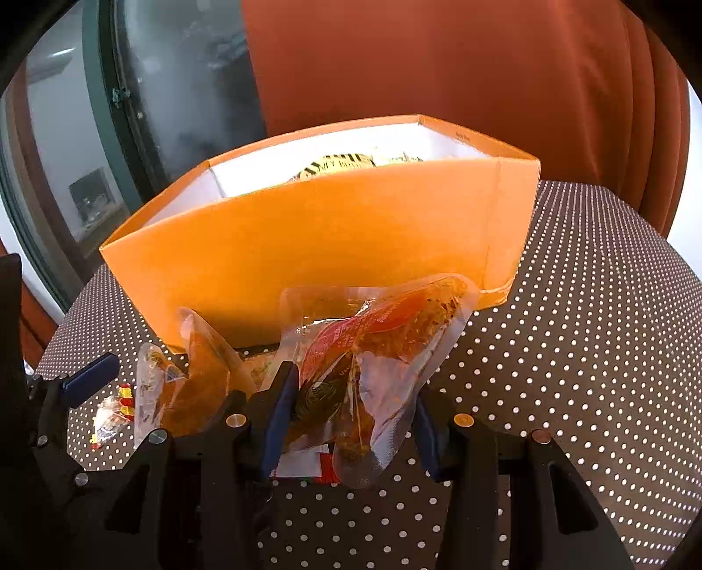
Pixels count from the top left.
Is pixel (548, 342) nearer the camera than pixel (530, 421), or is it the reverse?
Between pixel (548, 342) and pixel (530, 421), the one more in the foreground is pixel (530, 421).
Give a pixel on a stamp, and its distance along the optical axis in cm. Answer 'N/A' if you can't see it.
N/A
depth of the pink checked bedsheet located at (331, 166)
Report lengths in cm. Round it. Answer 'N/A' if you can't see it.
N/A
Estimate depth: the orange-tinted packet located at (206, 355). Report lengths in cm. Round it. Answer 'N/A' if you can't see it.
The camera is separated from the orange-tinted packet located at (206, 355) by 15 cm.
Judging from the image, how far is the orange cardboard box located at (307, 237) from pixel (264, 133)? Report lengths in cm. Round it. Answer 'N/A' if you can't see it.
The vector from the orange cardboard box located at (307, 237) to pixel (264, 133) has a length of 52 cm.
